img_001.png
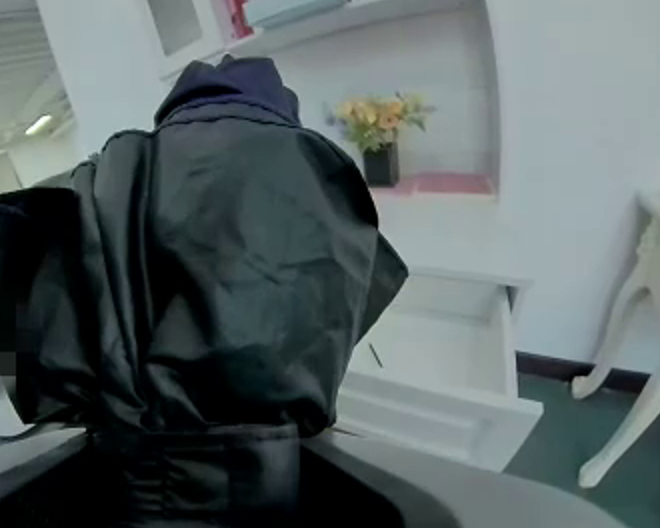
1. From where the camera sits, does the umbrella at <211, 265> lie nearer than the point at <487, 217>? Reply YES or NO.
YES
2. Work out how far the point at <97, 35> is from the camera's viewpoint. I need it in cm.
104.3 centimeters
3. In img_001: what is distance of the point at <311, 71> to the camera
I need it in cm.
97.9 centimeters
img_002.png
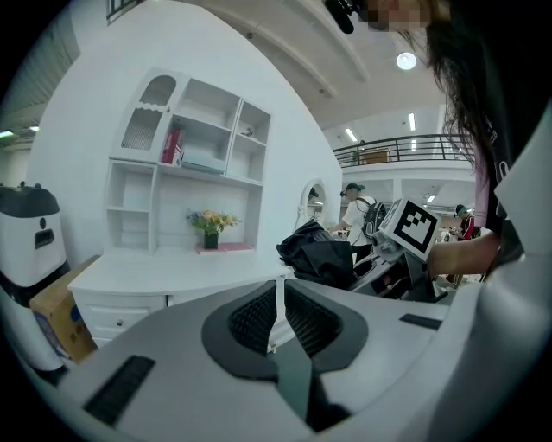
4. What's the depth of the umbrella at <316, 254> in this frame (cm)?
17.2 centimeters
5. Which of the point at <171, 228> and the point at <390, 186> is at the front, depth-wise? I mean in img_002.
the point at <171, 228>
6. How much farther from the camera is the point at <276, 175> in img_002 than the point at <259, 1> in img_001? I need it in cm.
70.1 centimeters
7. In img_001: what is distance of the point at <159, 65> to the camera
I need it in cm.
83.6 centimeters
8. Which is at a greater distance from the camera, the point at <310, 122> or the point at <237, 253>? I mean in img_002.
the point at <310, 122>
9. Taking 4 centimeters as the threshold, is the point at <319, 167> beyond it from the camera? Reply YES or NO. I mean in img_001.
YES
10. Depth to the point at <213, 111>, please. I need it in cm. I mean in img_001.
8.7 centimeters
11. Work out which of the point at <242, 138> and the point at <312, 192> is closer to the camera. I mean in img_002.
the point at <242, 138>
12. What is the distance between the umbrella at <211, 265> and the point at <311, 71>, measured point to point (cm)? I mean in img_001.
111.6 centimeters
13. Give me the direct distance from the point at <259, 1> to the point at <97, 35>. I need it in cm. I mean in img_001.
119.8 centimeters
